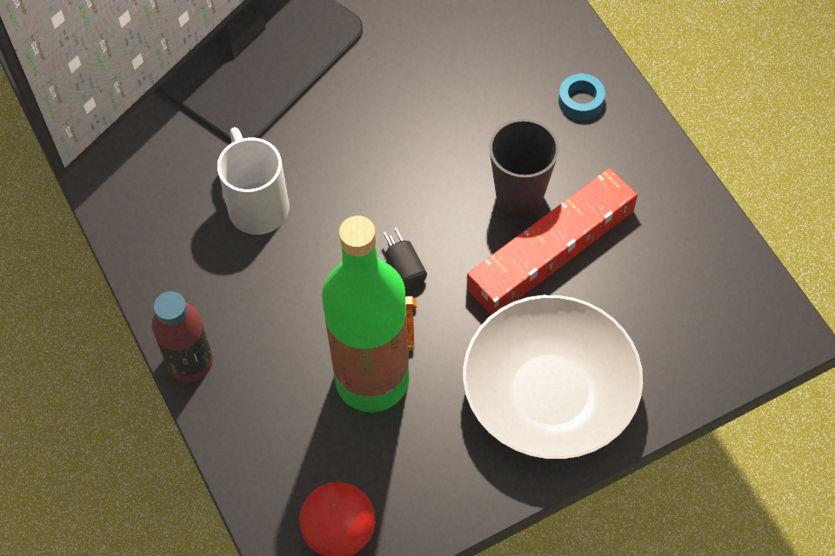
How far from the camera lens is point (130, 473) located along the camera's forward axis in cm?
208.9

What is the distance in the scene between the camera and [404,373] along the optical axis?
144.3cm

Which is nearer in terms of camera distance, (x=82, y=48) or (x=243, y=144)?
(x=82, y=48)

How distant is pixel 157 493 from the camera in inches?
81.69

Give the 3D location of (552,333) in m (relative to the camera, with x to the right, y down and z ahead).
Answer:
(0.139, 0.057, 1.503)

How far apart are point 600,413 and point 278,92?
1.704 feet

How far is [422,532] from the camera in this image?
141.7 centimetres

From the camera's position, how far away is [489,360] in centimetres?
148.4

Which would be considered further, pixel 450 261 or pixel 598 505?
pixel 598 505

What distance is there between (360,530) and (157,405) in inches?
33.15

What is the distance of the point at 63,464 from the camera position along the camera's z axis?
82.58 inches

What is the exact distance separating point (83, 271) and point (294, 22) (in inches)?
28.35

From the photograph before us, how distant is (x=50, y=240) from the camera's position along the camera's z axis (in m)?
2.272

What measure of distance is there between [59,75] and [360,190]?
358mm

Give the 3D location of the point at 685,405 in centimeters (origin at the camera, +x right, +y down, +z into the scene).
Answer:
(27.1, 12.8, 147.6)

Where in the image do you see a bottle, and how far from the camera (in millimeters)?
(181, 338), 1415 millimeters

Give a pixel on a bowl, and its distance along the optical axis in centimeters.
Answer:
(552,376), 148.9 centimeters

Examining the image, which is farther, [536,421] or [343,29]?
[343,29]

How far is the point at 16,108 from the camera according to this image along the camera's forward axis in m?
2.390
